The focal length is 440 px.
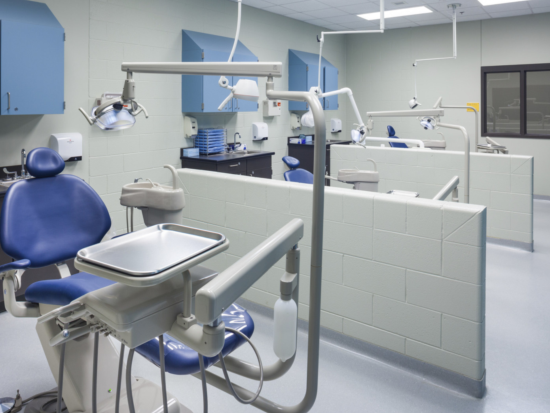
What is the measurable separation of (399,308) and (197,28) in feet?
13.8

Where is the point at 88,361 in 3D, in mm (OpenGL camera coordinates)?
(-790, -655, -1867)

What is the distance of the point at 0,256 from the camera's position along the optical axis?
3.10 metres

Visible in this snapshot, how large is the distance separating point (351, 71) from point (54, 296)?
25.8ft

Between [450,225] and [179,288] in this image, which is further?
[450,225]

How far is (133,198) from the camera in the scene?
219cm

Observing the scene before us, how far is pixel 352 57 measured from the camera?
846 centimetres

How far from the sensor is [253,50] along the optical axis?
6125mm

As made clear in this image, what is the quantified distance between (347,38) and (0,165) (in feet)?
22.1

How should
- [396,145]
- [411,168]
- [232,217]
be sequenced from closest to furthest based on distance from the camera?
1. [232,217]
2. [411,168]
3. [396,145]

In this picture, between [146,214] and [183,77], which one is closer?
[146,214]

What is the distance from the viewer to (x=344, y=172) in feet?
11.1

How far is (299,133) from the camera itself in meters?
7.26

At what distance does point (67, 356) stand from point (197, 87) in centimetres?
371

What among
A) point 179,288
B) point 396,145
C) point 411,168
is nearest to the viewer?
point 179,288

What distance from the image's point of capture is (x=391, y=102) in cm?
815

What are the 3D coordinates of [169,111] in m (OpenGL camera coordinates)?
(-1.20, 1.09, -5.02)

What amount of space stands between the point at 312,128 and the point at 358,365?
570 cm

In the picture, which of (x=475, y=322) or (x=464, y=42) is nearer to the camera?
(x=475, y=322)

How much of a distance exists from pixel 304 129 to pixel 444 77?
103 inches

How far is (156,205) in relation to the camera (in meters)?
2.07

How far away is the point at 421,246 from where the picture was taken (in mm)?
2379

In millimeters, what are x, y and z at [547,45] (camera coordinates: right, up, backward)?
(4164, 2454, -6783)
